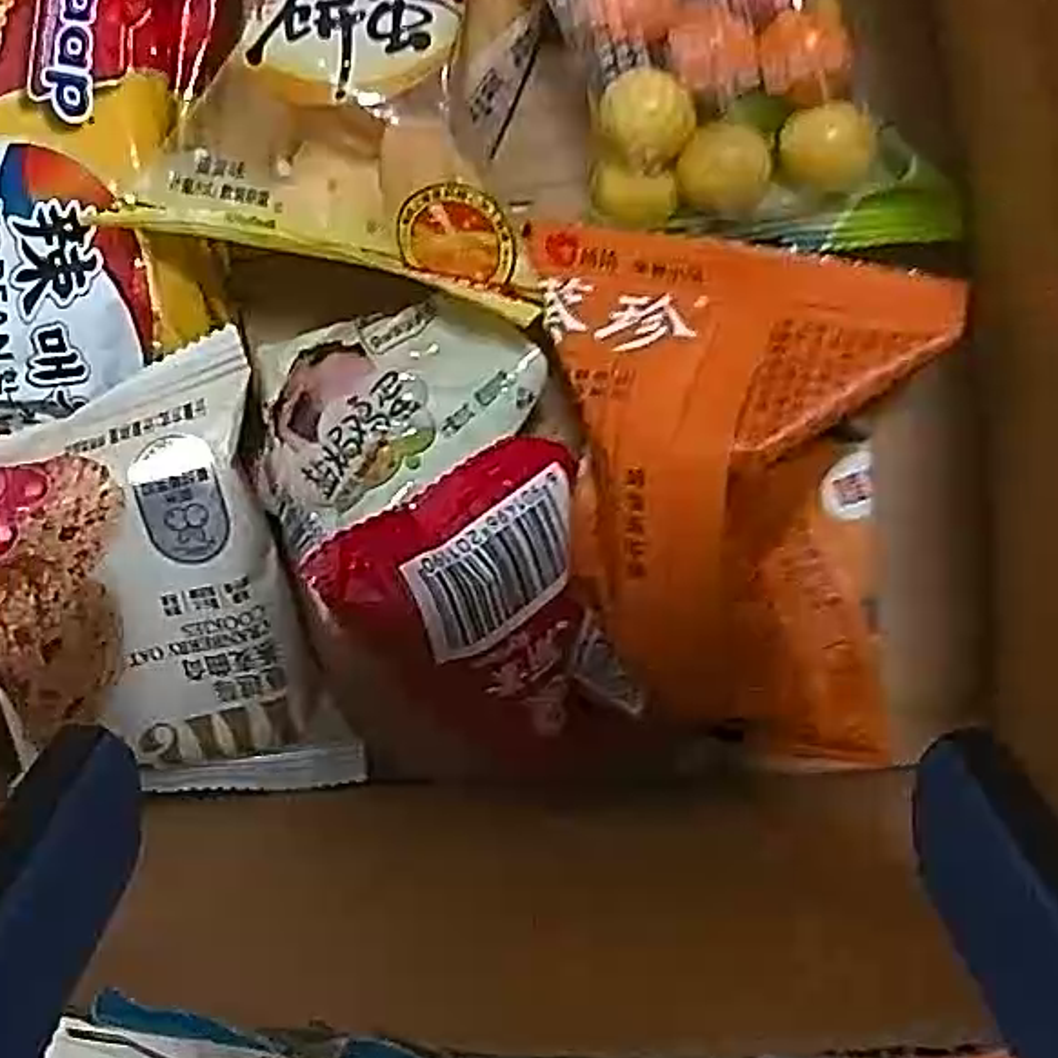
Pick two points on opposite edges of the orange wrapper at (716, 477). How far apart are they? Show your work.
Real size ~ 8.1 cm
Opposite edges: (677, 718), (755, 248)
Apparent size = sqrt((755 - 677)**2 + (718 - 248)**2) = 476 px
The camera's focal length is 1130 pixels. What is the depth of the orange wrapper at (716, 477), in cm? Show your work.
Distance from the camera = focal length * real size / apparent size = 1130 * 8.1 / 476 = 19.2 cm
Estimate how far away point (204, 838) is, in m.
0.188
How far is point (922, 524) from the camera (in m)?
0.200
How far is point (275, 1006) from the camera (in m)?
0.127
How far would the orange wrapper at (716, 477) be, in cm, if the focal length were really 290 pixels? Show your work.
Distance from the camera = focal length * real size / apparent size = 290 * 8.1 / 476 = 4.9 cm
